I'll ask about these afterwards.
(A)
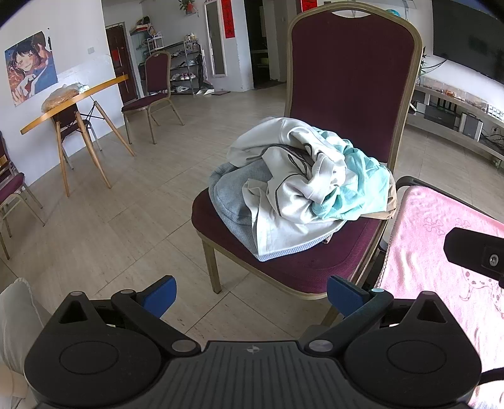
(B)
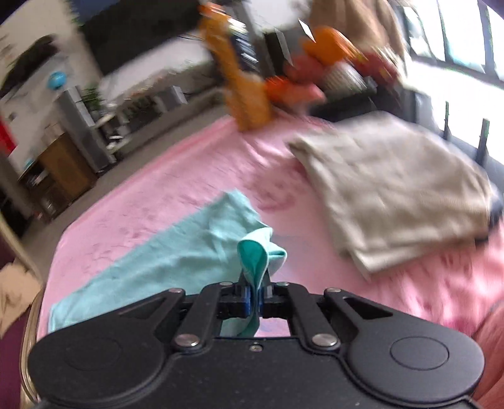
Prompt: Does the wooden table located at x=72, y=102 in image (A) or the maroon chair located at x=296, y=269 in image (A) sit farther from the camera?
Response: The wooden table

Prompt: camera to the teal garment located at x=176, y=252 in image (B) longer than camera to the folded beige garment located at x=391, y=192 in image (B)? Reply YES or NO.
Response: YES

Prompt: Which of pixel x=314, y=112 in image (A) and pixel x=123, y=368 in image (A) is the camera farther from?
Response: Pixel x=314, y=112 in image (A)

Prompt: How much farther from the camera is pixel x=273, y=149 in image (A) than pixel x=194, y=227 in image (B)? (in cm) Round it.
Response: 5 cm

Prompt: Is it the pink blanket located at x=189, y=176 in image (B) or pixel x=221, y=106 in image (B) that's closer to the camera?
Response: The pink blanket located at x=189, y=176 in image (B)

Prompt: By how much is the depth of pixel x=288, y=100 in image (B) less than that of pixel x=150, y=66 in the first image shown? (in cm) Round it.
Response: 136 cm

